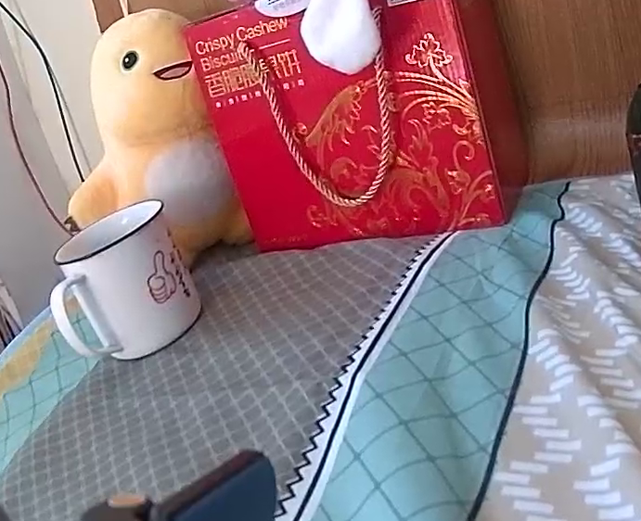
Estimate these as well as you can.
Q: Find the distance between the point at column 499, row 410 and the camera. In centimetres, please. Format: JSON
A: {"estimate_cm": 30.2}
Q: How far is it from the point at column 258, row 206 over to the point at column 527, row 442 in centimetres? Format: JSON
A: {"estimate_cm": 34.2}
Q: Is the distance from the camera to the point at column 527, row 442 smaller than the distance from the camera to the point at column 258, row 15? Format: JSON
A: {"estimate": true}
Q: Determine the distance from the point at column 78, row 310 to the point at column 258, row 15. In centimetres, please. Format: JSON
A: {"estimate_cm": 28.2}
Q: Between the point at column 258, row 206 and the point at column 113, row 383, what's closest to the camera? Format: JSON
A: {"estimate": "point at column 113, row 383"}
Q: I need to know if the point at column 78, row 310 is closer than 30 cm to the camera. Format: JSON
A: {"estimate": false}
